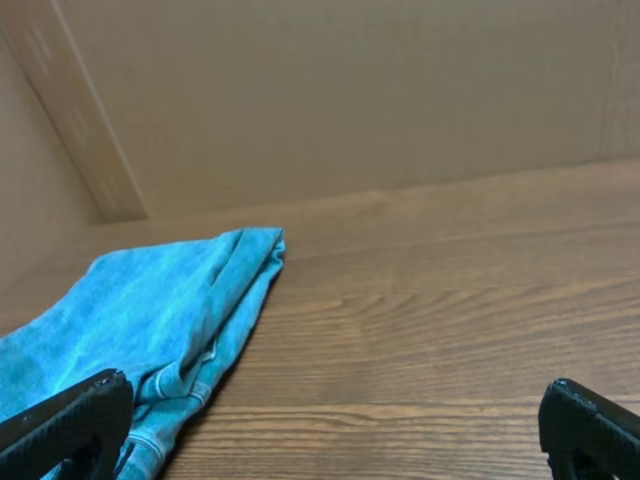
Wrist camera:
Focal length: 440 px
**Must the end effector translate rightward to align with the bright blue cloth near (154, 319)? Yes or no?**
No.

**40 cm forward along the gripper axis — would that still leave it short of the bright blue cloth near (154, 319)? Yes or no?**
No.

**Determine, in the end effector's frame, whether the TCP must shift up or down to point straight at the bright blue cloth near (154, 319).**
Down.

